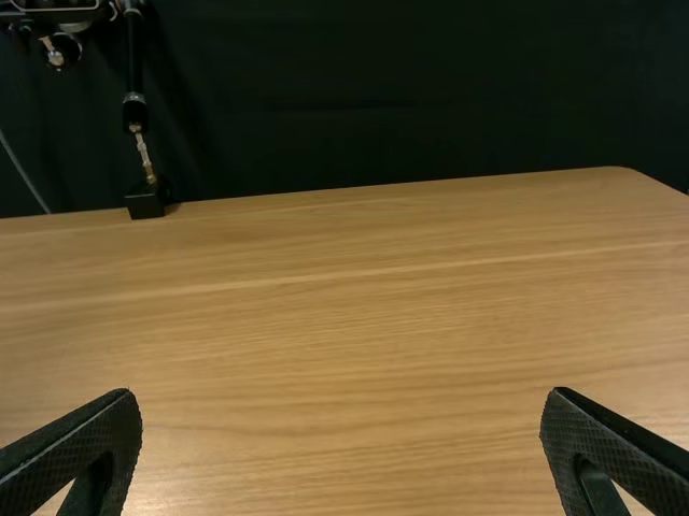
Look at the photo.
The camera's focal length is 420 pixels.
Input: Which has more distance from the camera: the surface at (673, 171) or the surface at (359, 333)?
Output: surface at (673, 171)
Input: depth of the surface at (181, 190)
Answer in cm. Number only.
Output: 73.4
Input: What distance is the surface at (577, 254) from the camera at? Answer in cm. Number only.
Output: 42.5
